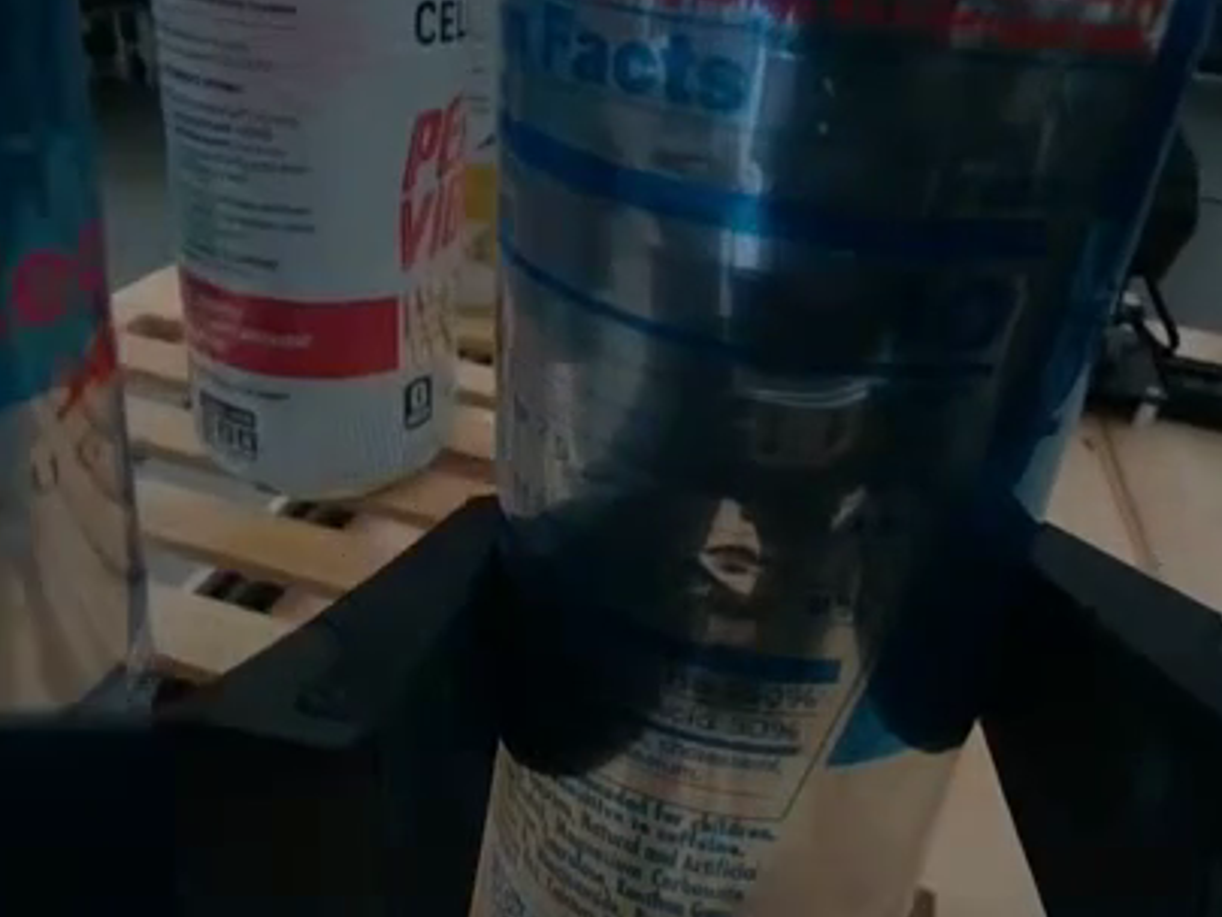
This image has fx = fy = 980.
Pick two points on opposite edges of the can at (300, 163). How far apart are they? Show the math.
Actual size ≈ 5.2 cm
Endpoints: (170, 163), (464, 163)
Size in the image = 464 - 170 = 294 px
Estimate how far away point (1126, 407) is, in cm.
65.6
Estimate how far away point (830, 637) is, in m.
0.077
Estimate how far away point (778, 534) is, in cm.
7.3
